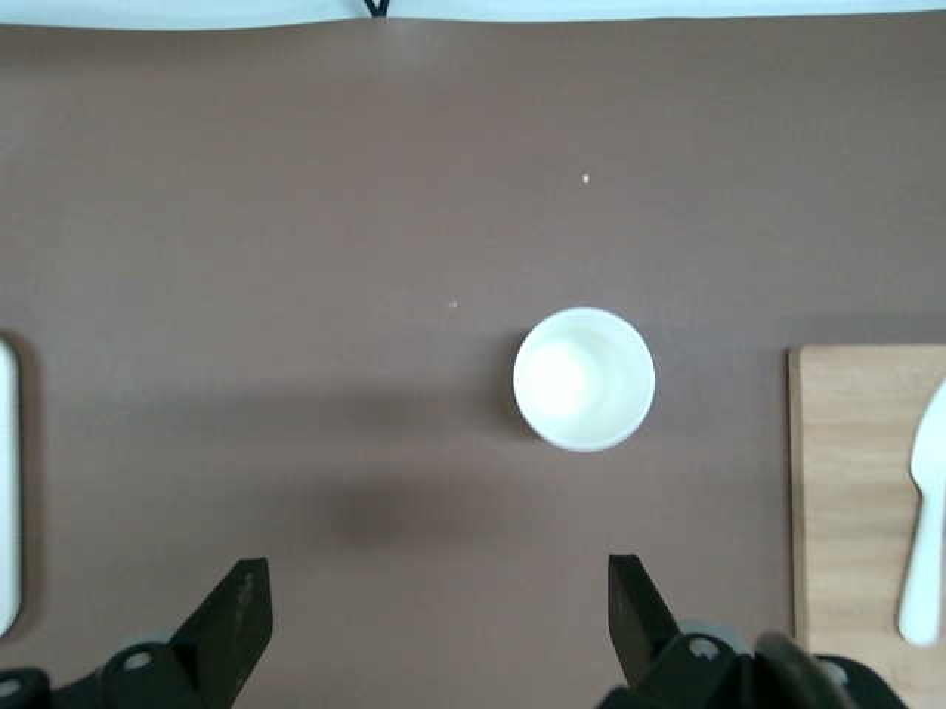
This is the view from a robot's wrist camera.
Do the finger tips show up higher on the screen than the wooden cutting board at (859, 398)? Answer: no
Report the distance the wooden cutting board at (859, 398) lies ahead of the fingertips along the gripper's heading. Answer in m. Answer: 0.206 meters
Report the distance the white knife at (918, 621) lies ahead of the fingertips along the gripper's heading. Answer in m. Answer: 0.181 meters
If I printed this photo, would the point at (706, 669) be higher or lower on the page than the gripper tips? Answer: lower
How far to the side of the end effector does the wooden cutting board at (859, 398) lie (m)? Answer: right 0.263 meters
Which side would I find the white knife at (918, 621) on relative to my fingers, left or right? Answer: right
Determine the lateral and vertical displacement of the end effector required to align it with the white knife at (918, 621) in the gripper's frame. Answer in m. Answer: right 0.294 meters, then down 0.131 meters
